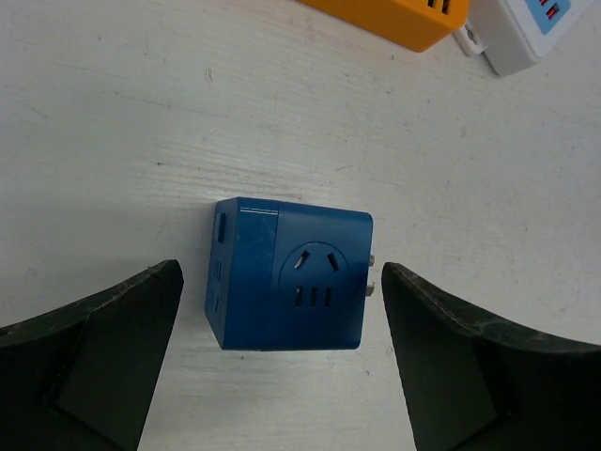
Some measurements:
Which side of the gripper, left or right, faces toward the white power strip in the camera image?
right
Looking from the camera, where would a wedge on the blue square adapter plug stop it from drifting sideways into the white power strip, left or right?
right
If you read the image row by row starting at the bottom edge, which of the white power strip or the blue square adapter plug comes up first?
the blue square adapter plug
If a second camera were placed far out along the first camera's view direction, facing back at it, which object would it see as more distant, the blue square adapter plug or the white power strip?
the blue square adapter plug
